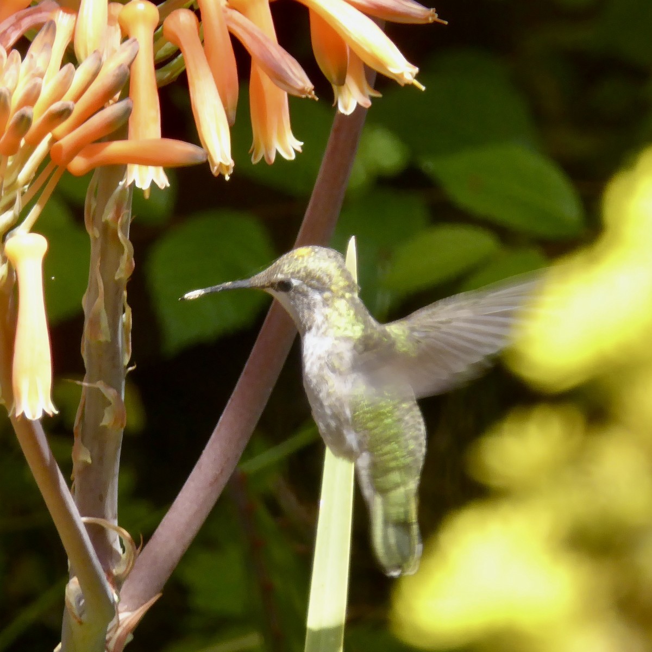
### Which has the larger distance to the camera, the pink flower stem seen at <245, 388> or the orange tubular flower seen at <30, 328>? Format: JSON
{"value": "pink flower stem"}

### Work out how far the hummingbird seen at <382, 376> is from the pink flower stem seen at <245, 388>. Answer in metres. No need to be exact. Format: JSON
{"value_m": 0.05}

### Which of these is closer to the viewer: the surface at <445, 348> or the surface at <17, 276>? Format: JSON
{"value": "surface at <17, 276>"}

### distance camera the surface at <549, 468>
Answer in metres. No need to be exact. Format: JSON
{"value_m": 0.36}

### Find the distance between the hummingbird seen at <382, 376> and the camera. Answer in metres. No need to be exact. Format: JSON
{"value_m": 0.34}

